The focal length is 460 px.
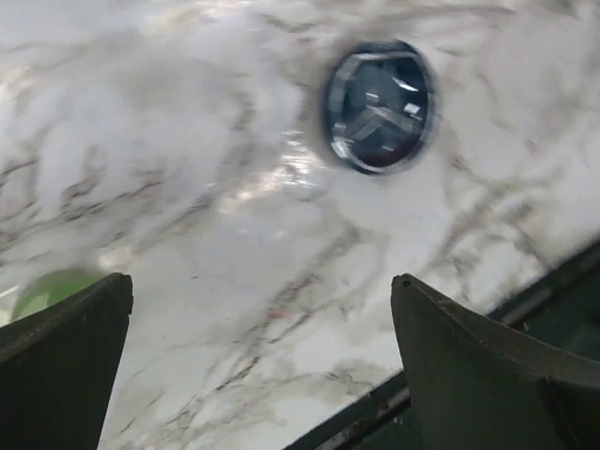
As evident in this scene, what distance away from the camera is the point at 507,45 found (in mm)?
307

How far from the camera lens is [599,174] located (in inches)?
15.08

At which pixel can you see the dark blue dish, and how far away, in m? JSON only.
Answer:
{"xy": [377, 107], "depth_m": 0.262}

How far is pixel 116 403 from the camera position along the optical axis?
0.780ft

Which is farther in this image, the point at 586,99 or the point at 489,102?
the point at 586,99

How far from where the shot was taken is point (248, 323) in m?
0.263

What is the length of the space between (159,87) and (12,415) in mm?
166

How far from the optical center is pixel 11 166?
0.192 meters

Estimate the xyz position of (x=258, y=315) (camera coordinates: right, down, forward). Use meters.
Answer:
(-0.024, 0.052, 0.265)

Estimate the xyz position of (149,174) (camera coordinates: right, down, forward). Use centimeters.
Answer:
(-7.3, -2.4, 22.0)

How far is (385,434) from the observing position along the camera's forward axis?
0.339 metres

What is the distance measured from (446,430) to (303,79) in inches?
7.52

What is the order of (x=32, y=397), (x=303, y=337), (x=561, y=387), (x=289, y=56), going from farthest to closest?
1. (x=303, y=337)
2. (x=289, y=56)
3. (x=32, y=397)
4. (x=561, y=387)

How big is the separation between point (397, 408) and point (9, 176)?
29.3cm

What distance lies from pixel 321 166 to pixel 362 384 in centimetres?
15.5

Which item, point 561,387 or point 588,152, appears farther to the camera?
point 588,152

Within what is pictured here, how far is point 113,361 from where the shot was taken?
0.131m

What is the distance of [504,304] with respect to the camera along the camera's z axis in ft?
1.197
